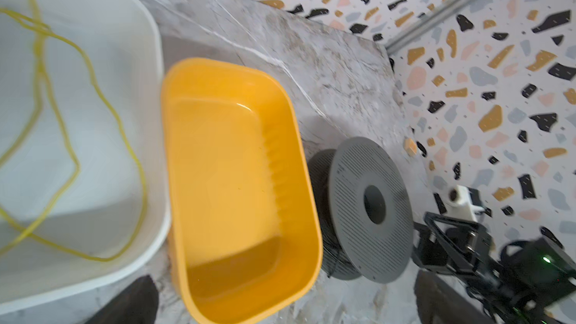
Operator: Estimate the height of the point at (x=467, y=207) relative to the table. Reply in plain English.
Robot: It's 13.2 centimetres up.
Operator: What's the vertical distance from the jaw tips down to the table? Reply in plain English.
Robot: I'd estimate 21.4 centimetres.
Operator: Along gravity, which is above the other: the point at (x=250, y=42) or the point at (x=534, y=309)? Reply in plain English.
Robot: It's the point at (x=534, y=309).
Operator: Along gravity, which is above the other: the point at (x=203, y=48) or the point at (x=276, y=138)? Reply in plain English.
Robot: The point at (x=276, y=138) is higher.
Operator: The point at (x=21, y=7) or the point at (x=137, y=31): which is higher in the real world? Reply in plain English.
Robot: It's the point at (x=137, y=31).
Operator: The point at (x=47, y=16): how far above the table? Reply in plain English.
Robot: Its height is 1.5 centimetres.
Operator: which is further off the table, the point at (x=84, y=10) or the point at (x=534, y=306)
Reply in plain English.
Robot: It's the point at (x=534, y=306).
